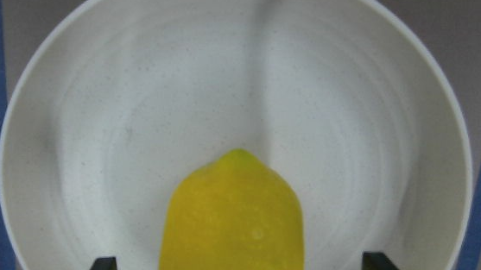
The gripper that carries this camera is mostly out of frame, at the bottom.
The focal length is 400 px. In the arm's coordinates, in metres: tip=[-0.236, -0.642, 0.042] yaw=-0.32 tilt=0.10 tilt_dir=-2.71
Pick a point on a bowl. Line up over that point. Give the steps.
Bowl: at (206, 56)
Going straight down, the gripper lands at: (237, 264)
Gap right in the picture ≈ -0.013 m
Gap up in the picture ≈ 0.082 m
Picture right, in the arm's axes = (cos(yaw), sin(yaw)) = (cos(-0.32), sin(-0.32)) = (0.949, -0.315)
Picture up, in the arm's axes = (-sin(yaw), cos(yaw)) = (0.315, 0.949)
Move = gap right × picture right + gap up × picture up = -0.013 × (0.949, -0.315) + 0.082 × (0.315, 0.949) = (0.013, 0.082) m
Goal = tip + move = (-0.236, -0.642) + (0.013, 0.082) = (-0.223, -0.560) m
Distance to move = √(0.013² + 0.082²) = 0.083 m
Lined up to begin with (within 0.02 m)? 0.083 ≥ 0.02, so no
